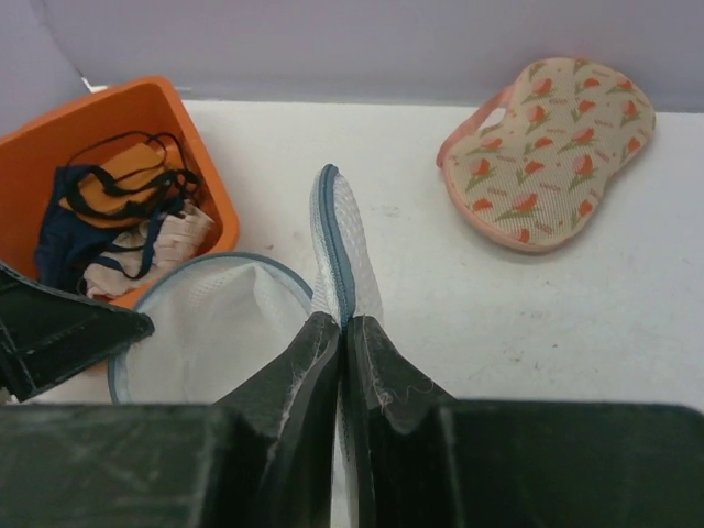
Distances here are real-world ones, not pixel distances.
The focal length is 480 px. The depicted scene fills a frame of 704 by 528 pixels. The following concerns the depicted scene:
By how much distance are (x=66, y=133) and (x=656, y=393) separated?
2.551 ft

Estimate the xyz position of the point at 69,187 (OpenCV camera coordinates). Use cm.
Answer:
(-36.2, -9.8, 60.7)

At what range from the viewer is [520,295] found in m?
0.514

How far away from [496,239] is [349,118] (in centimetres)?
31.9

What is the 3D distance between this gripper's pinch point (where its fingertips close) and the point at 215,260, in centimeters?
20.4

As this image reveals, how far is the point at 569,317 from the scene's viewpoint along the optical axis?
0.492 meters

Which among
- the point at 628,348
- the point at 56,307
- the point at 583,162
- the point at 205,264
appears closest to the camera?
the point at 56,307

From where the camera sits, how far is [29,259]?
0.596m

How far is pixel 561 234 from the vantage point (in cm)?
50.8

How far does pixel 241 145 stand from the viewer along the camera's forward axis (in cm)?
71.9

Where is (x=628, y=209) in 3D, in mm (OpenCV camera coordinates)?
(322, -63, 552)

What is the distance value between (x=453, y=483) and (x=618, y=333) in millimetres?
514

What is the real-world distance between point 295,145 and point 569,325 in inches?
17.36

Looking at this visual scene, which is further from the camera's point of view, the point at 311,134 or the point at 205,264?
the point at 311,134

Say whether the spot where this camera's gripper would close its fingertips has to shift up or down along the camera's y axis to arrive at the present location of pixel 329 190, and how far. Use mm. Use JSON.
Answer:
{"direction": "up", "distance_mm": 44}

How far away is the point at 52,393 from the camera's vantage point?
0.534 metres

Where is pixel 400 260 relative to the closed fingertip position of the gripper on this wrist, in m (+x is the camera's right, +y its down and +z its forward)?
(0.061, -0.023, 0.412)

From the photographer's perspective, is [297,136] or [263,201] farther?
[297,136]

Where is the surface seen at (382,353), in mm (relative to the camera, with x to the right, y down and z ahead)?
(7, 19, 104)

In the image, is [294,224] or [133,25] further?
[133,25]

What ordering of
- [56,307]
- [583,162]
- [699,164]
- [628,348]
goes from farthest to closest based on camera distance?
[699,164] > [583,162] > [628,348] > [56,307]

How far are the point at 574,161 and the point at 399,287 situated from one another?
0.243 m

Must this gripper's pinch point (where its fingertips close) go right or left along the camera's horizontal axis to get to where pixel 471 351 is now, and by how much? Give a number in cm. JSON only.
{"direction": "right", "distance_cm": 12.5}

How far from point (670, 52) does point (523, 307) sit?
39.1 cm

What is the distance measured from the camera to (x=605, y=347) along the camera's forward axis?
46.8 cm

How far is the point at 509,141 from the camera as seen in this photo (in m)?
0.577

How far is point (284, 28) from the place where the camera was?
0.695 metres
